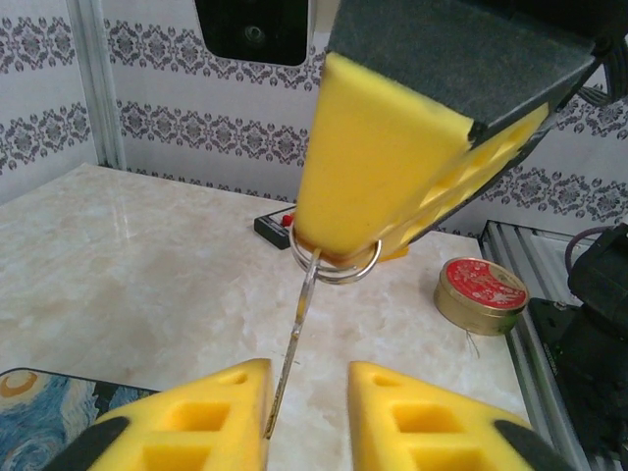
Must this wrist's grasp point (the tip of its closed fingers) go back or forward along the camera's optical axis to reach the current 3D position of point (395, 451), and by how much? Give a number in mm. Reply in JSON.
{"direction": "back", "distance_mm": 37}

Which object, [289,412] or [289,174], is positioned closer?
[289,412]

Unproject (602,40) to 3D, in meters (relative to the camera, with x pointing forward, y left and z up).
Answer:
(0.089, -0.069, 0.046)

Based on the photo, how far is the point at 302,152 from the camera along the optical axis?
0.69 metres

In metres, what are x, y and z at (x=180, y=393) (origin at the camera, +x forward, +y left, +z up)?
(0.073, 0.024, -0.029)

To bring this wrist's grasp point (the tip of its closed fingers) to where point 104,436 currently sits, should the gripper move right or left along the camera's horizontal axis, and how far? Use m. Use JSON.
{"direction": "left", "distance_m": 0.032}

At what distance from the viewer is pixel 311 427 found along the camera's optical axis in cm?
31.8

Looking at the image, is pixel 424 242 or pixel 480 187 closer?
pixel 480 187

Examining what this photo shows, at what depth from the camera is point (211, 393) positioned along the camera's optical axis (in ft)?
0.24

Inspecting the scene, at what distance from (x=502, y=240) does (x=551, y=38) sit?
0.61 meters

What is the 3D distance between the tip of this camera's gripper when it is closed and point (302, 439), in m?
0.25

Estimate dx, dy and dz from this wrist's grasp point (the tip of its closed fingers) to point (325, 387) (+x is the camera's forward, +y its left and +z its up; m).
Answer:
(0.259, -0.015, -0.101)

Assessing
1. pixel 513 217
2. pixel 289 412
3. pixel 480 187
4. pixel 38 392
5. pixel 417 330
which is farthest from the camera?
pixel 513 217

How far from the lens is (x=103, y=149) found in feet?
2.47

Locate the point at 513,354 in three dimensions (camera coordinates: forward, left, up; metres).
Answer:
(0.413, -0.222, -0.125)

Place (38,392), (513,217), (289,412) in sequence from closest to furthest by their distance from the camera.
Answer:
(38,392), (289,412), (513,217)

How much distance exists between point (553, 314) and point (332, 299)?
0.26 metres

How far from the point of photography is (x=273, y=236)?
543mm

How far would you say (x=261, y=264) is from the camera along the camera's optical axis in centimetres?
50.2

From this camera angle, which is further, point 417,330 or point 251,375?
point 417,330

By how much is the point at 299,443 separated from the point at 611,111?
609 millimetres

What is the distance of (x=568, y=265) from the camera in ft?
1.46

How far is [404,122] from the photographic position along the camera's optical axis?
7.3cm

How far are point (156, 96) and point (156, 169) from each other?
0.472 ft

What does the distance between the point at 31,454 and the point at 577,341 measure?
0.44m

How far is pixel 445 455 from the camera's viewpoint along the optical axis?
5.9 centimetres

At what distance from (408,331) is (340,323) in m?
0.07
